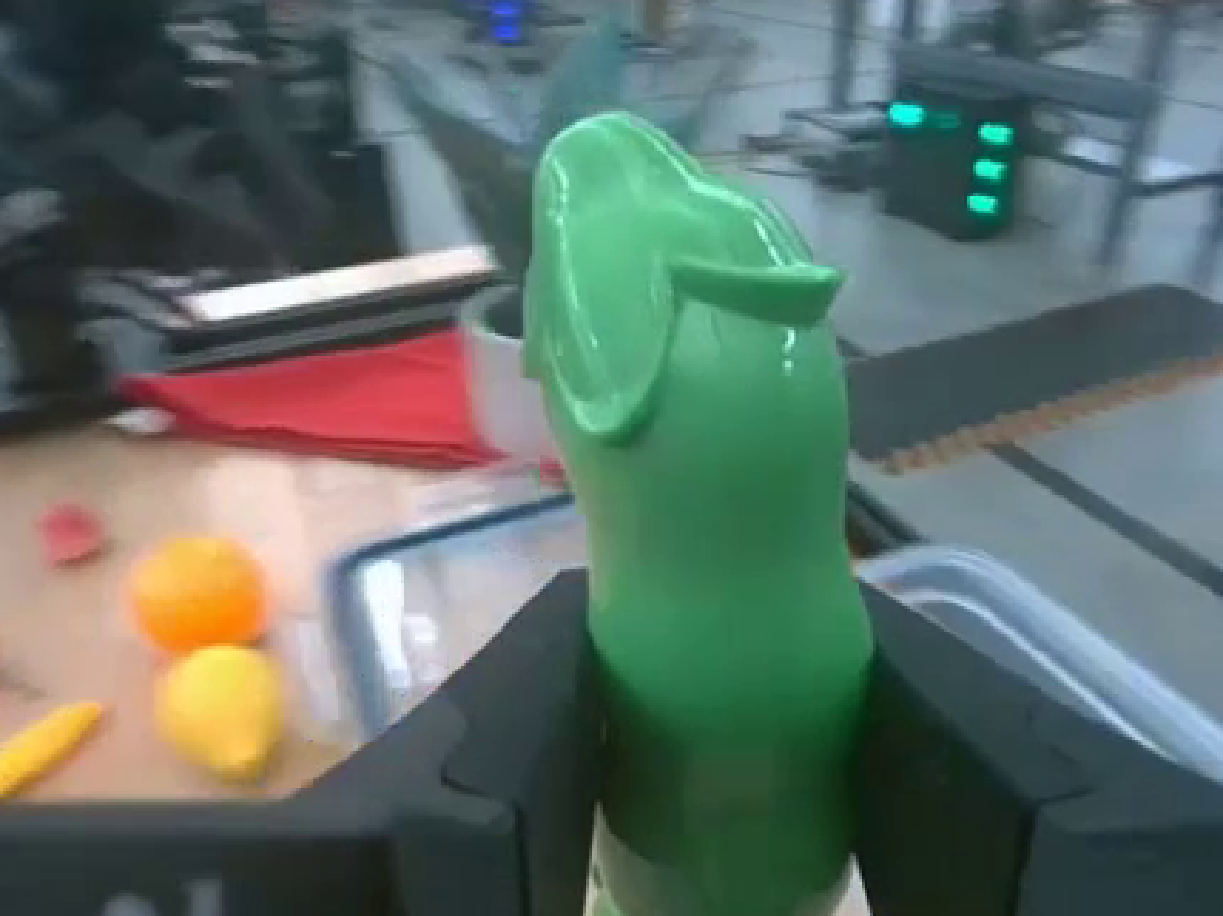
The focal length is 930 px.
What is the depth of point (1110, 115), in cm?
275.9
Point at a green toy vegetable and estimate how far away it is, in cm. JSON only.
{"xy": [678, 294], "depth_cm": 8.0}
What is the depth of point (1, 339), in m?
0.576
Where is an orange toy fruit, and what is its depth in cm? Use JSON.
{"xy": [197, 578], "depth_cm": 38.5}
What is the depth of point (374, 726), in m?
0.357
